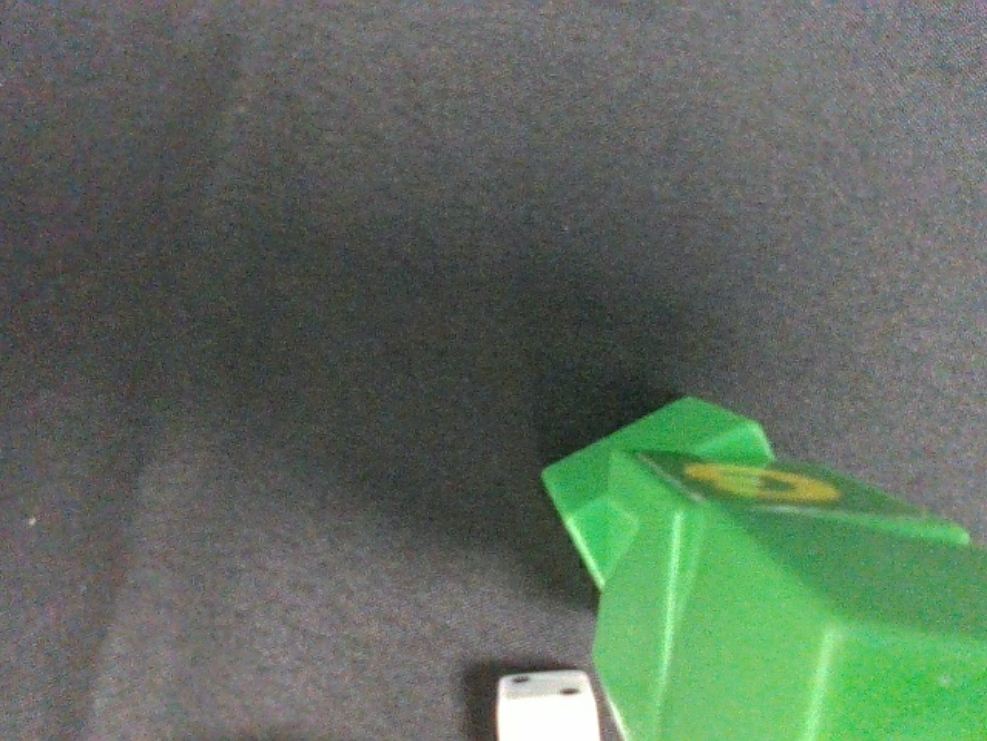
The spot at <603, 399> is 0.000 m above the tabletop.
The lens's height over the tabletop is 0.173 m.
